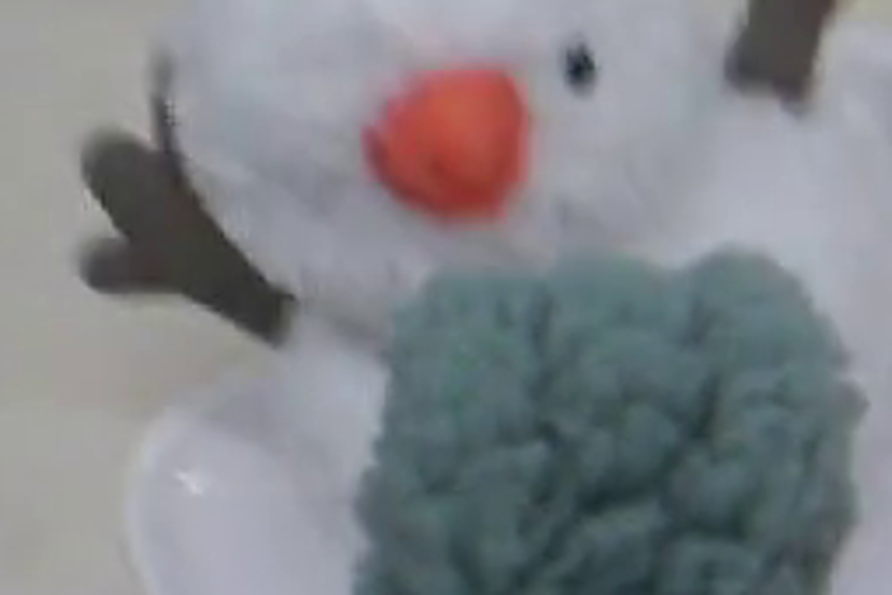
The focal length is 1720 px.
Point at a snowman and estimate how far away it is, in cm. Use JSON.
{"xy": [442, 61], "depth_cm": 32.7}
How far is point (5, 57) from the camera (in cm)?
61.0
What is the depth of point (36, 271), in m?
0.572
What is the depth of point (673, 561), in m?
0.106
